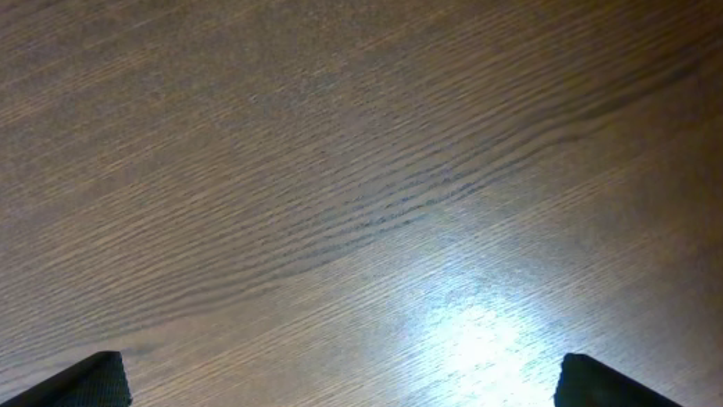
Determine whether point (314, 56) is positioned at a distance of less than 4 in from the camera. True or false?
false
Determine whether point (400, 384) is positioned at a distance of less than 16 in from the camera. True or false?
true
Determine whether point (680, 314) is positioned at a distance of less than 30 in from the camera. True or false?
true
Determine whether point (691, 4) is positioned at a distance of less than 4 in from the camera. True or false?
false
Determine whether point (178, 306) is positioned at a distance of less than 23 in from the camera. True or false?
true
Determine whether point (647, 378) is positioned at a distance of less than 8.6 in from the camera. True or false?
false
